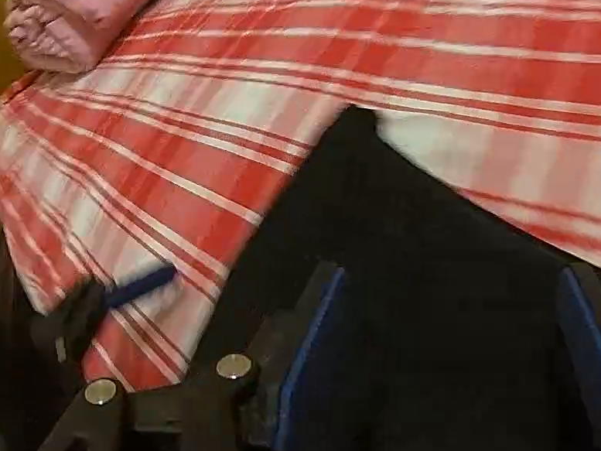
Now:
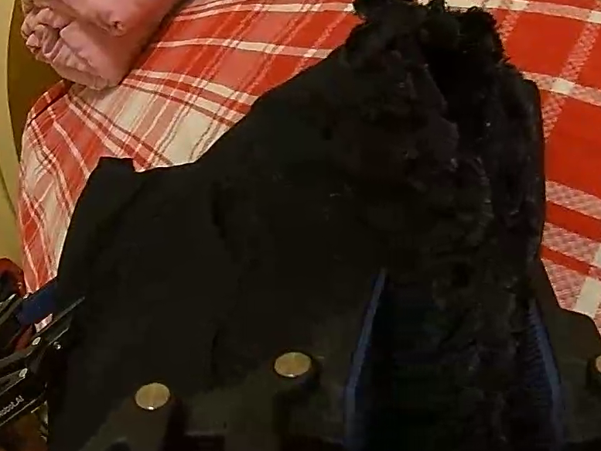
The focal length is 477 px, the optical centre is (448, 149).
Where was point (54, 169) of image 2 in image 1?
[33, 138]
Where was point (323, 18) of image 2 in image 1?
[252, 15]
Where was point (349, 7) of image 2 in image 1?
[268, 8]
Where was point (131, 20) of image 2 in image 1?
[111, 17]
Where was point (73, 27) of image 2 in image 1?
[60, 21]
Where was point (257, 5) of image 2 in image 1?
[208, 9]
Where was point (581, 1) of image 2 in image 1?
out of view
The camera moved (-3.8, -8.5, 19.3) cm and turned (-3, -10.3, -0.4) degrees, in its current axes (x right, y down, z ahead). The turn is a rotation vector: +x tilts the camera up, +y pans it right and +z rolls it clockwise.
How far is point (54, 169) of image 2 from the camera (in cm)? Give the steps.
Same point in image 1: (33, 138)
Lens distortion: too large to triangulate
Depth by eye ≈ 49.1 cm
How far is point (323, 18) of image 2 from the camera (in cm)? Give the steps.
Same point in image 1: (252, 15)
Lens distortion: too large to triangulate
Depth by eye ≈ 29.3 cm
